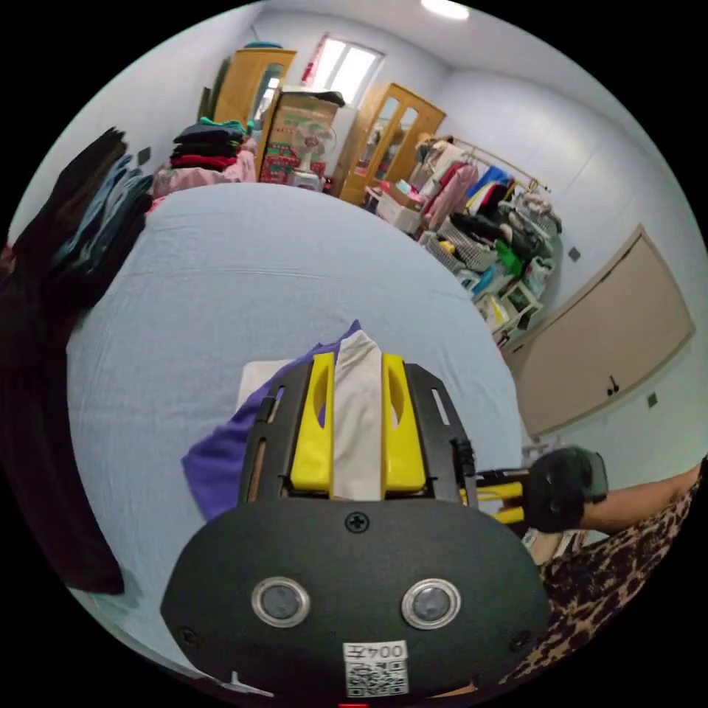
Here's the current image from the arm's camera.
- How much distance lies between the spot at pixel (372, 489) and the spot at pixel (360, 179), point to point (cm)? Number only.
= 315.2
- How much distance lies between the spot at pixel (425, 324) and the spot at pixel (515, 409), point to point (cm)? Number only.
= 35.2
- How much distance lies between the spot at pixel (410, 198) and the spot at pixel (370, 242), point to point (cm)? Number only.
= 179.1
